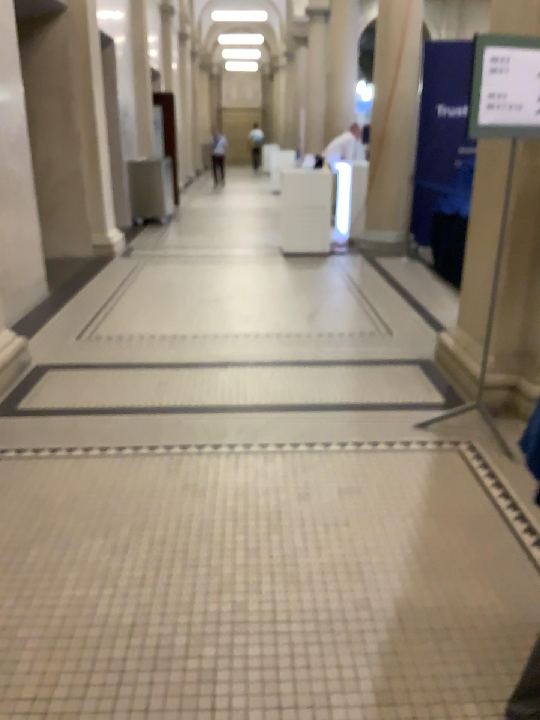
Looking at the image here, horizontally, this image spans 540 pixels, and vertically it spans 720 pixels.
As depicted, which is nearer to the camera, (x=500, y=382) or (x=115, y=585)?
(x=115, y=585)

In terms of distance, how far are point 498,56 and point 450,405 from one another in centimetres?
175

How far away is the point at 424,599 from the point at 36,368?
2865mm

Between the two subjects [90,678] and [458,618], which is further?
[458,618]

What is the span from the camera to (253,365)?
4.01 metres

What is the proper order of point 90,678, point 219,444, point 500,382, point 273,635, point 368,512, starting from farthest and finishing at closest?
point 500,382 > point 219,444 > point 368,512 > point 273,635 > point 90,678

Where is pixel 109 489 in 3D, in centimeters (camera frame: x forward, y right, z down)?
(261, -68, 59)

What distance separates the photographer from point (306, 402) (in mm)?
3461

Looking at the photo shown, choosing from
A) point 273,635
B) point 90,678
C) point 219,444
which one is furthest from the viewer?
point 219,444

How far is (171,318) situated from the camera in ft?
16.3

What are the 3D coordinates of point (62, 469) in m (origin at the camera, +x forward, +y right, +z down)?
(2.76, -0.94, 0.53)

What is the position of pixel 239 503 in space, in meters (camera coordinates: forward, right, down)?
(2.51, -0.12, 0.62)

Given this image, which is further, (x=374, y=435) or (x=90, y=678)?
(x=374, y=435)

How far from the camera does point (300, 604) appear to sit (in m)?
1.97

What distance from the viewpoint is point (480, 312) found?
3240 millimetres

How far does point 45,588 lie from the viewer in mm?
2043

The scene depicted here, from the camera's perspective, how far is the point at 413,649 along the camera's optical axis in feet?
5.89

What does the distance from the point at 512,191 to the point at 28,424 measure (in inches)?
104

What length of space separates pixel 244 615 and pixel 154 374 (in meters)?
2.16

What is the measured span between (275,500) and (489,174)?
1777 mm

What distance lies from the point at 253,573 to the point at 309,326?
2851 mm

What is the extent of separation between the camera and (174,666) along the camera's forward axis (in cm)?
174

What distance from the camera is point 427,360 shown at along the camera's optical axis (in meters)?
4.08
